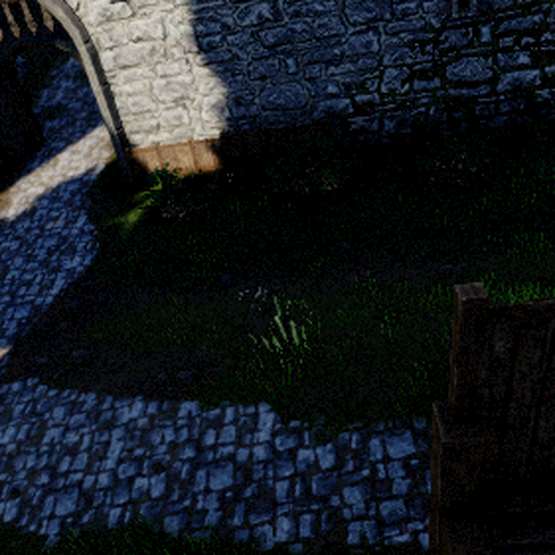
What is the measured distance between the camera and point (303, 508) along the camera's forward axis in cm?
913

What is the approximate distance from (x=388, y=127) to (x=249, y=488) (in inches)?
470

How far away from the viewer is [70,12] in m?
15.7

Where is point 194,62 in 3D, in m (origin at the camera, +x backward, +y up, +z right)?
(-16.79, 5.77, -2.27)

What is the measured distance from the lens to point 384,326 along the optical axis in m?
11.8

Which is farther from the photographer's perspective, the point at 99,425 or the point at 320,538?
the point at 99,425

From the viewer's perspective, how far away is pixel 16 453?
11.8 m

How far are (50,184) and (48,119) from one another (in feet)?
15.6

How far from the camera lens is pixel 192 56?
1668 cm

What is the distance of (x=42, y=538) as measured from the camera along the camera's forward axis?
400 inches

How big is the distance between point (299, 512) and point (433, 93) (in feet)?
41.3

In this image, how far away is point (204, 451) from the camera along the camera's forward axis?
10464mm

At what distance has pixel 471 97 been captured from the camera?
17.7m

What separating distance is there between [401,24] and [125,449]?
12.3 metres

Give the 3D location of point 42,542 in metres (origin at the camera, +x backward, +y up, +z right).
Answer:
(-10.11, -4.32, -3.85)

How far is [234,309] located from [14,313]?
5880 mm

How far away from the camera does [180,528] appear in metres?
9.50

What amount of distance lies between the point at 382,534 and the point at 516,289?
5.64 m

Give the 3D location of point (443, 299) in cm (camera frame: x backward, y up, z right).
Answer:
(-1272, -44, 323)
